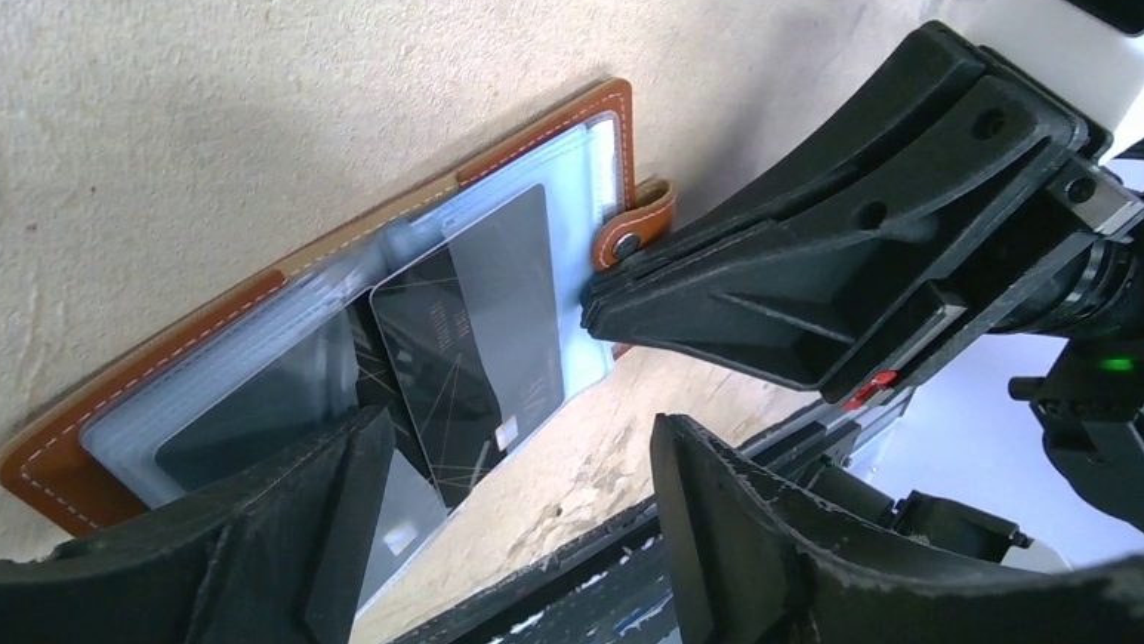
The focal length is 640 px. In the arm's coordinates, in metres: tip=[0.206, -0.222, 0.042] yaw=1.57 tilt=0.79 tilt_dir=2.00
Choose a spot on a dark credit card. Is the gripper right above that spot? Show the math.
Dark credit card: at (483, 335)
Going straight down, the gripper lands at: (448, 370)
Offset right in the picture: about 0.012 m
Offset up in the picture: about 0.005 m
Picture right, in the arm's axes = (cos(yaw), sin(yaw)) = (cos(1.57), sin(1.57)) = (0.001, 1.000)
Picture up, in the arm's axes = (-sin(yaw), cos(yaw)) = (-1.000, 0.001)
Move = offset right * picture right + offset up * picture up = 0.012 * (0.001, 1.000) + 0.005 * (-1.000, 0.001) = (-0.005, 0.012) m
Goal = tip + move = (0.206, -0.222) + (-0.005, 0.012) = (0.201, -0.210) m
Length of the move = sqrt((-0.005)^2 + 0.012^2) = 0.013 m
Lined up (within 0.02 m)? 0.013 < 0.02, so yes
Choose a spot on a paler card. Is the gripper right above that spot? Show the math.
Paler card: at (410, 512)
Going straight down, the gripper lands at: (448, 370)
Offset right in the picture: about -0.017 m
Offset up in the picture: about -0.041 m
Picture right, in the arm's axes = (cos(yaw), sin(yaw)) = (cos(1.57), sin(1.57)) = (0.001, 1.000)
Picture up, in the arm's axes = (-sin(yaw), cos(yaw)) = (-1.000, 0.001)
Move = offset right * picture right + offset up * picture up = -0.017 * (0.001, 1.000) + (-0.041) * (-1.000, 0.001) = (0.041, -0.017) m
Goal = tip + move = (0.206, -0.222) + (0.041, -0.017) = (0.247, -0.239) m
Length of the move = sqrt(0.041^2 + (-0.017)^2) = 0.044 m
Lined up (within 0.02 m)? 0.044 >= 0.02, so no
